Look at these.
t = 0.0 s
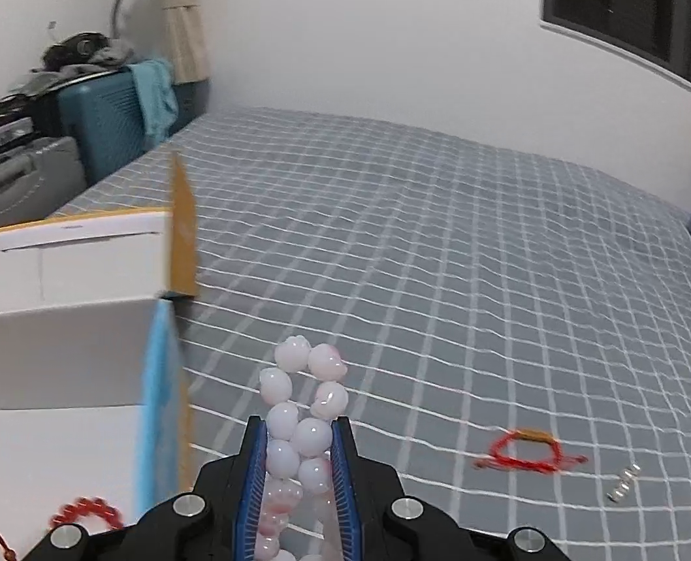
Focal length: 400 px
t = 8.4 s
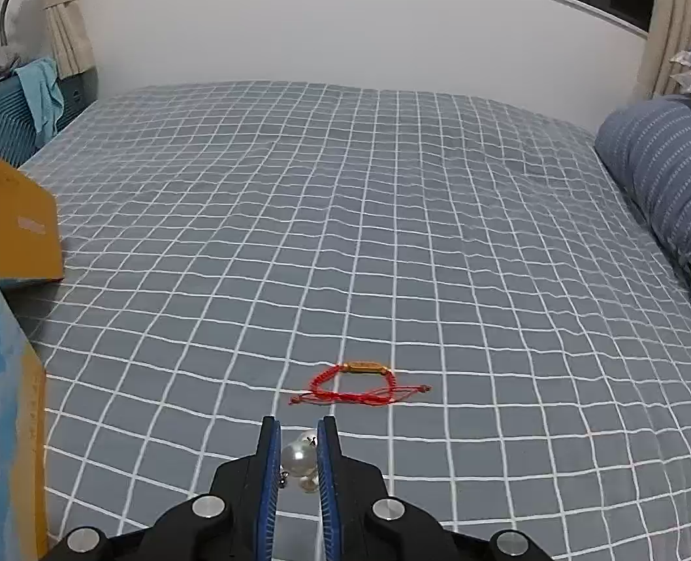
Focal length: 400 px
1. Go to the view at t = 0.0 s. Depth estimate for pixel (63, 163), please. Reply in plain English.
Maybe 721 mm.
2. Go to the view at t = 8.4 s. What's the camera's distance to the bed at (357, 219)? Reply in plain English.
Somewhere near 578 mm.
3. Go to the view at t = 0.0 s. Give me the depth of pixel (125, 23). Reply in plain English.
It's about 976 mm away.
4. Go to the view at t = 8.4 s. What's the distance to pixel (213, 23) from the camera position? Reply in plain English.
Somewhere near 914 mm.
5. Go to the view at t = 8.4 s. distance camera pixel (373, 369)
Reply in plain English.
The depth is 353 mm.
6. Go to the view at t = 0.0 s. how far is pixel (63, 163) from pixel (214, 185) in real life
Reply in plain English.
Roughly 377 mm in a straight line.
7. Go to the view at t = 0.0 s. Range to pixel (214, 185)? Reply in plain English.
776 mm from the camera.
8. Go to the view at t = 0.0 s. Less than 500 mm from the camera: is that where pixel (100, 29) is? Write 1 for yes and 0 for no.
0
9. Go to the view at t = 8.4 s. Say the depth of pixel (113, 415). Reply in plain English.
It's roughly 287 mm from the lens.
